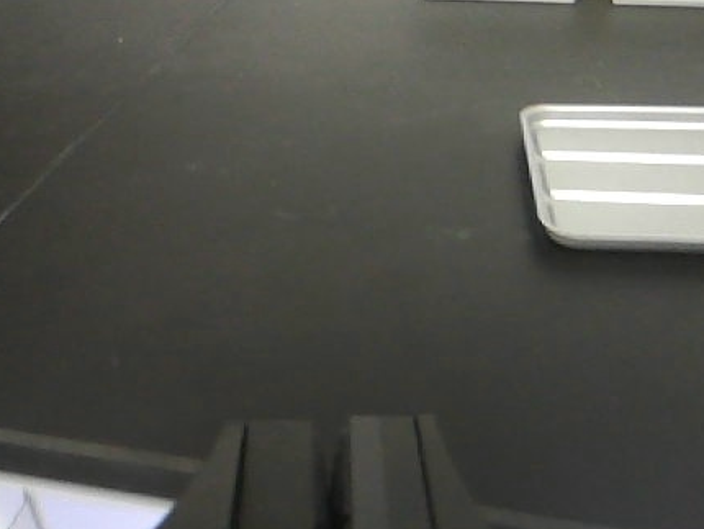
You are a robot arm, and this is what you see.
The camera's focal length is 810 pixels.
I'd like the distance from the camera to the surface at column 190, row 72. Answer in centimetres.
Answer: It's about 58 cm away.
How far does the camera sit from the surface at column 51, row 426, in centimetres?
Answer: It's about 30 cm away.
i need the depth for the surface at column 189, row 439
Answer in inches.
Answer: Roughly 12 in from the viewpoint.
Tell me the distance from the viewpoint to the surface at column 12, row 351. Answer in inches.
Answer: The camera is 13 in from the surface at column 12, row 351.
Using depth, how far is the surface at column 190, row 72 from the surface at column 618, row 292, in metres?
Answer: The distance is about 0.35 m.
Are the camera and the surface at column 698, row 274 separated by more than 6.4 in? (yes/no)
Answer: Yes.
